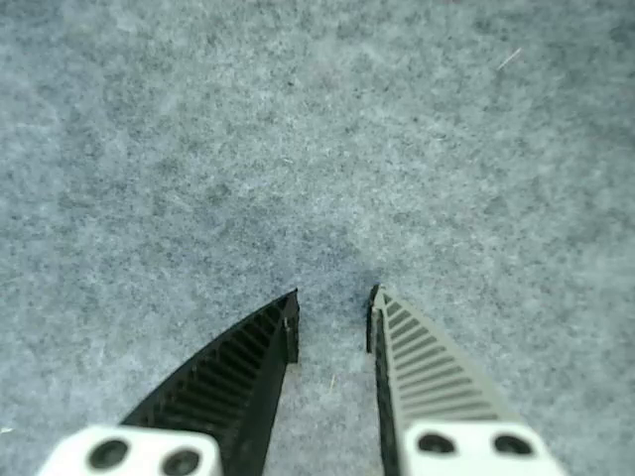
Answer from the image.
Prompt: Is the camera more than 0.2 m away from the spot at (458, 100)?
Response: No

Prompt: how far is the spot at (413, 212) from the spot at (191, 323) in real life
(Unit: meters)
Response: The straight-line distance between the spot at (191, 323) and the spot at (413, 212) is 0.069 m.

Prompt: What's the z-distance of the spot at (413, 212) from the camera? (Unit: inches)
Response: In camera coordinates, the spot at (413, 212) has a depth of 4.7 in.

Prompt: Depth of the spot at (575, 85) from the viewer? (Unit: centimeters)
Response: Relative to the camera, the spot at (575, 85) sits at a depth of 11.4 cm.

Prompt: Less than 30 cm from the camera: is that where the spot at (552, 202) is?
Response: Yes

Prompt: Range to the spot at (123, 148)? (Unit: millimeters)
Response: From where the picture was taken, the spot at (123, 148) is about 124 mm away.

